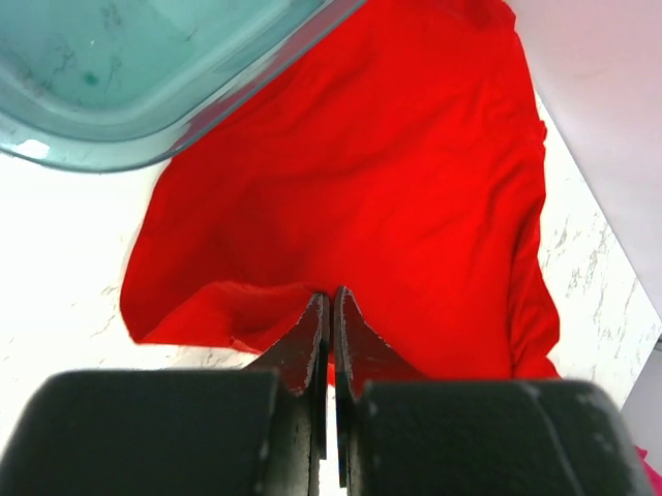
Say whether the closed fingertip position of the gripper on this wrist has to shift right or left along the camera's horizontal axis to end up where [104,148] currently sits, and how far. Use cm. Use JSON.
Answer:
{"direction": "left", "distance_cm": 11.7}

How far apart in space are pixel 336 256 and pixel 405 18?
0.222 meters

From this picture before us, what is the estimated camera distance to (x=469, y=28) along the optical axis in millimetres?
381

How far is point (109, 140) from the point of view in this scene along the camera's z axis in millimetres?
207

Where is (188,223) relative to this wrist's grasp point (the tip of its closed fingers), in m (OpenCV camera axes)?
(-0.109, -0.038, 0.152)

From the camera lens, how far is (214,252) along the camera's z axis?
317 mm

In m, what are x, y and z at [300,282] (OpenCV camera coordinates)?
(-0.032, 0.029, 0.358)

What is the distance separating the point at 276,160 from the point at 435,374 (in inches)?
12.40

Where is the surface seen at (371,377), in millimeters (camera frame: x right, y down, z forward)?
(6, 23, 74)

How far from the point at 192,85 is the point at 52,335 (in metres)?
0.199

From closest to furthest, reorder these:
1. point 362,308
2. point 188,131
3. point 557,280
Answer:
point 188,131 < point 362,308 < point 557,280

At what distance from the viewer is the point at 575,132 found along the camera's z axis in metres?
0.499

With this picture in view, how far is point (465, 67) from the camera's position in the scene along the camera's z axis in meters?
0.397

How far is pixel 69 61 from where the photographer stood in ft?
0.822

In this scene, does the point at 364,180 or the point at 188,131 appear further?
the point at 364,180

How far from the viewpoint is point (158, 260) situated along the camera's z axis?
0.977 ft

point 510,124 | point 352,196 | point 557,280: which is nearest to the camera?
point 352,196

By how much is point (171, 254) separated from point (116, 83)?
12.2 cm

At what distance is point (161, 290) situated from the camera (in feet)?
0.997

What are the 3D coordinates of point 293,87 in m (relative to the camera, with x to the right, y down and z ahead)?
(-0.035, -0.130, 0.324)

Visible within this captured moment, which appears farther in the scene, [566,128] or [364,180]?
[566,128]

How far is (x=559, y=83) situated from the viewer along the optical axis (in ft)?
1.476

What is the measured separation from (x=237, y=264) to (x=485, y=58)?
0.313 metres

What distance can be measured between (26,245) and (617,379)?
2.963ft

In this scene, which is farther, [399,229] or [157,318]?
[399,229]

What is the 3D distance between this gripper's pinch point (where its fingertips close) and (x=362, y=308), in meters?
0.256

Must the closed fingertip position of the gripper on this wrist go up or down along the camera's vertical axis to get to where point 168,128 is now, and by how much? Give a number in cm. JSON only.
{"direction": "up", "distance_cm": 8.5}
